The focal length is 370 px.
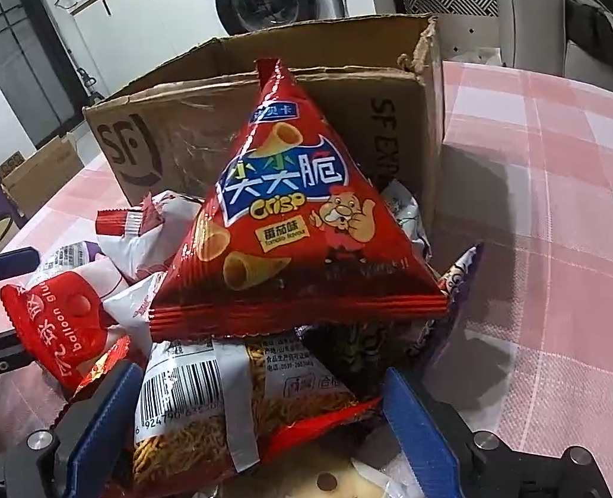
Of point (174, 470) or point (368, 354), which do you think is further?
point (368, 354)

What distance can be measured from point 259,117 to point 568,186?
273 millimetres

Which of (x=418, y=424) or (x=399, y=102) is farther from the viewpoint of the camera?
(x=399, y=102)

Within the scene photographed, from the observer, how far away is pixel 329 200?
0.122m

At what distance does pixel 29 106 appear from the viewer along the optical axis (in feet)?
6.808

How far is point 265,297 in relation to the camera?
0.120 metres

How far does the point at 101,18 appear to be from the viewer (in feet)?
6.626

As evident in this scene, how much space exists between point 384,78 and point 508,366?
153 millimetres

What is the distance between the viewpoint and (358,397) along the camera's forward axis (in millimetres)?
144

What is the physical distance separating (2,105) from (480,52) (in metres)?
2.742

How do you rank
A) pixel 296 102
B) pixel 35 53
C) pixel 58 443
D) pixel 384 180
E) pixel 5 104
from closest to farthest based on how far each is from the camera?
pixel 58 443 → pixel 296 102 → pixel 384 180 → pixel 5 104 → pixel 35 53

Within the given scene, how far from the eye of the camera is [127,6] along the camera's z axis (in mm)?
1892

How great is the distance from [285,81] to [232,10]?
196.6 cm

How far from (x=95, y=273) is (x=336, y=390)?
145mm

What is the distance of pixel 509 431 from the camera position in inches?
5.56

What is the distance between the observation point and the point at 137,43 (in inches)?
83.46

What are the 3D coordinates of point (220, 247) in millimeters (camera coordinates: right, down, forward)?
(-28, -1, 117)

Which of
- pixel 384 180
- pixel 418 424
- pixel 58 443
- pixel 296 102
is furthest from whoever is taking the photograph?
pixel 384 180

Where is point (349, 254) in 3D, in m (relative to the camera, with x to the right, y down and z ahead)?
(0.014, 0.002, 0.119)

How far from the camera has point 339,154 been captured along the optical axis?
12.7 centimetres

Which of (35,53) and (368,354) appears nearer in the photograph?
(368,354)

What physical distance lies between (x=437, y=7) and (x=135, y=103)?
2.306m

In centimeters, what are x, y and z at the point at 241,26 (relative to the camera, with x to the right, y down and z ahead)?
(-31.6, -122.5, 170.7)
